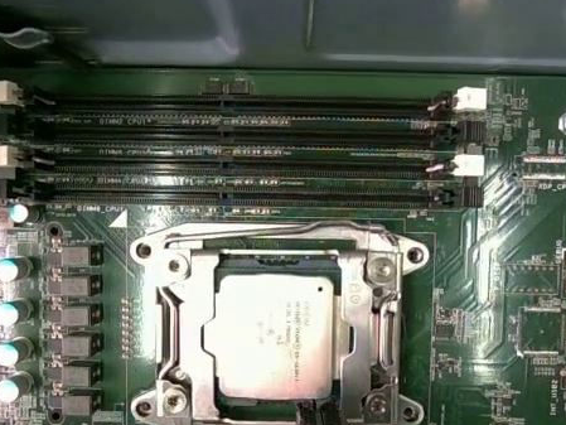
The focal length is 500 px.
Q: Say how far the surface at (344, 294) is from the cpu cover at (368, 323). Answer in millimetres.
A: The distance is about 13 millimetres.
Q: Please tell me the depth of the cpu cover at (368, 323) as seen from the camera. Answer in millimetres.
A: Its depth is about 164 millimetres.
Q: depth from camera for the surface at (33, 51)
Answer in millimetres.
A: I'd say 170 millimetres.
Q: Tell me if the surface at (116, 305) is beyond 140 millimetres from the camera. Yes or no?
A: yes
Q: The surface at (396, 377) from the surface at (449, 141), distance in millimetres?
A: Looks like 80 millimetres.
